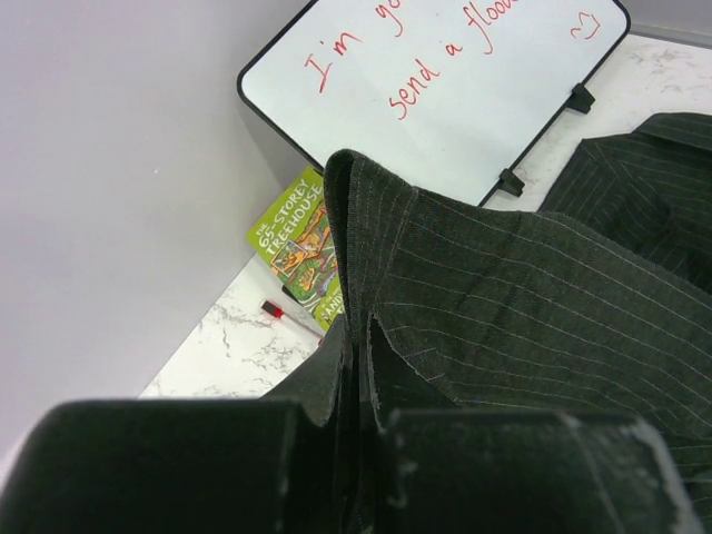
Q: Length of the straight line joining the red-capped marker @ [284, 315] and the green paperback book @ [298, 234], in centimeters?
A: 11 centimeters
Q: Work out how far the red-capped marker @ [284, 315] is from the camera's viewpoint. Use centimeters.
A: 56 centimeters
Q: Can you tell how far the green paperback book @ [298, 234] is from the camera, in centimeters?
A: 55 centimeters
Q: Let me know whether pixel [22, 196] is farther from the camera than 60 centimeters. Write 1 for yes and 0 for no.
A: 0
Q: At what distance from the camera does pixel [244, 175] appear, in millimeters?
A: 548 millimeters
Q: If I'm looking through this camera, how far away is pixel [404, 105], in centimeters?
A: 50 centimeters
